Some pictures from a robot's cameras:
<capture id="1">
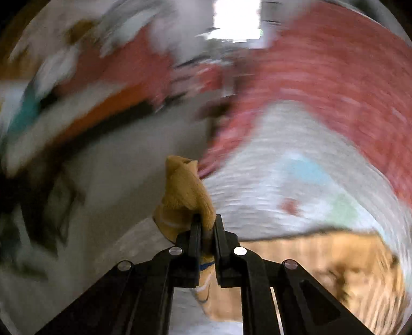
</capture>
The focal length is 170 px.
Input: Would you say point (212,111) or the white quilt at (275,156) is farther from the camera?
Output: point (212,111)
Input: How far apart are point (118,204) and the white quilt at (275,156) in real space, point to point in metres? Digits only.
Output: 0.820
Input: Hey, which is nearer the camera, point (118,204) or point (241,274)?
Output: point (241,274)
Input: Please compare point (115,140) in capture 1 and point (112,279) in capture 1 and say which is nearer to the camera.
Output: point (112,279) in capture 1
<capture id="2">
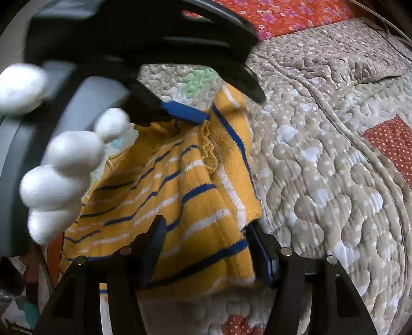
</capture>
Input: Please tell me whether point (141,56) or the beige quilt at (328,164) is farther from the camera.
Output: beige quilt at (328,164)
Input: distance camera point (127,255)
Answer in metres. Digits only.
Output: 0.069
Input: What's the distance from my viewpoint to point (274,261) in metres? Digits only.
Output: 0.066
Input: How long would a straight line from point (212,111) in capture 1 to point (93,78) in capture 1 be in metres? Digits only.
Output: 1.294
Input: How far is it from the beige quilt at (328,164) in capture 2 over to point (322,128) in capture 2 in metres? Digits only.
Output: 0.033
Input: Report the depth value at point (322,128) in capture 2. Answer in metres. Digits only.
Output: 0.106
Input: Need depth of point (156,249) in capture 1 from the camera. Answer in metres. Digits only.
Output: 0.277
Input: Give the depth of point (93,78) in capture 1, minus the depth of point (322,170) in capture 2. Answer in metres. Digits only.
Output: 1.074
